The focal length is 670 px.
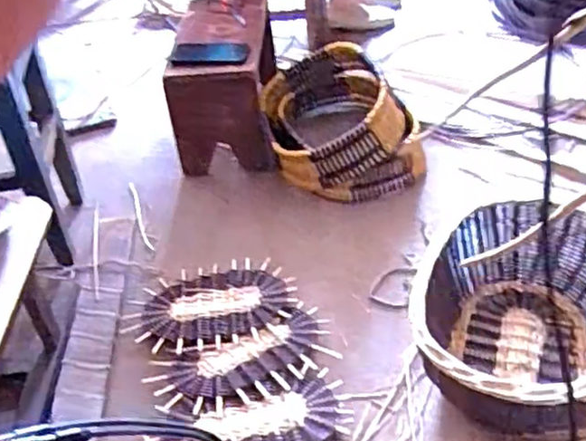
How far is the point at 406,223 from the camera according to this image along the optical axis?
4.583 feet

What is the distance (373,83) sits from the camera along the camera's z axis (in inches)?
63.33

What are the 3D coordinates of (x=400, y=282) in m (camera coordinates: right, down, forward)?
(0.198, 0.113, 1.231)

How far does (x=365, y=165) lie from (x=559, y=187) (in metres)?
0.41

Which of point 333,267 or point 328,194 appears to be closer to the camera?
point 333,267

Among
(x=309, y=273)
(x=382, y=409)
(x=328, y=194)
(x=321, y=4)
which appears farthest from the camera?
(x=321, y=4)

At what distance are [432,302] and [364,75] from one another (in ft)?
2.49

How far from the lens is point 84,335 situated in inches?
46.80

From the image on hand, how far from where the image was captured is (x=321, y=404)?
3.335 ft

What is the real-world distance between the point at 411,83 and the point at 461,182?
1.521 feet

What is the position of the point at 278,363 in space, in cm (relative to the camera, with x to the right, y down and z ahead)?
(-2.3, 23.0, 107.7)

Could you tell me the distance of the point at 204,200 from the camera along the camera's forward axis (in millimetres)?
1542

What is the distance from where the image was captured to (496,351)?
42.72 inches

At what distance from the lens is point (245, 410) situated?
3.303 ft

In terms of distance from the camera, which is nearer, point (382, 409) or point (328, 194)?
point (382, 409)

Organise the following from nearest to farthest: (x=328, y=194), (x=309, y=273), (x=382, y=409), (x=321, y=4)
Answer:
(x=382, y=409) < (x=309, y=273) < (x=328, y=194) < (x=321, y=4)

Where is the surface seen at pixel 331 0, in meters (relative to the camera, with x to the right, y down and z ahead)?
(0.117, -0.666, 2.026)

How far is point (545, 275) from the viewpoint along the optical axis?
45.64 inches

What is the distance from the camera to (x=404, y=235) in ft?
4.41

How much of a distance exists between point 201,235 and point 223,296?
23.5cm

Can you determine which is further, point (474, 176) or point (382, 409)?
point (474, 176)

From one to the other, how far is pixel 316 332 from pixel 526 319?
0.35 metres

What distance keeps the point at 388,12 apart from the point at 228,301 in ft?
4.20
